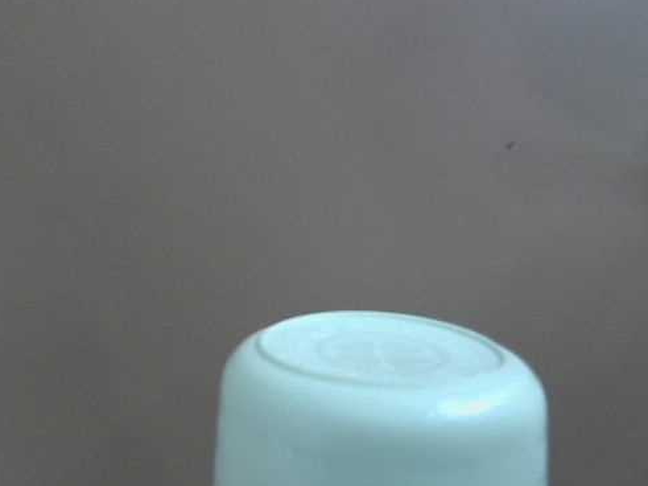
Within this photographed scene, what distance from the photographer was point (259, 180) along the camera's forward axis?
310mm

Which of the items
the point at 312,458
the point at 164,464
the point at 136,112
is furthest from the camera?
the point at 136,112

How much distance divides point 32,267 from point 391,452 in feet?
0.792

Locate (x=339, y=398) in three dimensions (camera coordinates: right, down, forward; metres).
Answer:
(0.003, 0.031, 0.122)

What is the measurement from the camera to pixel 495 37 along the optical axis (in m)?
0.326

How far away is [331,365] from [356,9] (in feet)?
0.767

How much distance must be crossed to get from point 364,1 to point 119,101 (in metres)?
0.140

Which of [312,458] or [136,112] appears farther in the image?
[136,112]

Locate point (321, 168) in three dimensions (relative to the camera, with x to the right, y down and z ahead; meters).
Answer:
(-0.001, -0.038, 0.312)

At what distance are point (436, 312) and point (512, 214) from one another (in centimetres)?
6.3

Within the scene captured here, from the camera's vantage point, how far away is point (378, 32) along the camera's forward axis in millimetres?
324

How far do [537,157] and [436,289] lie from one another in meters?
0.087

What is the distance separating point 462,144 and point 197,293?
0.154m

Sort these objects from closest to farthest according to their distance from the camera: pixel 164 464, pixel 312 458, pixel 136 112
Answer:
pixel 312 458 → pixel 164 464 → pixel 136 112

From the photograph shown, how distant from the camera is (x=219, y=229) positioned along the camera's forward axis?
1.002 feet

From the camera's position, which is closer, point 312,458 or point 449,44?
point 312,458

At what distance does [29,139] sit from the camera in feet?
1.014

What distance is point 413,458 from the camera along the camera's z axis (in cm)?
11.8

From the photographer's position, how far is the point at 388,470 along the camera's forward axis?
0.380ft

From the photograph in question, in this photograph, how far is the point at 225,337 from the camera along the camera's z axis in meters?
0.297

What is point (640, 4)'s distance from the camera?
330 mm

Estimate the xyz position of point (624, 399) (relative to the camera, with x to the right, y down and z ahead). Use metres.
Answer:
(0.144, 0.075, 0.298)

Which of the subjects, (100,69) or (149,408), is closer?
(149,408)
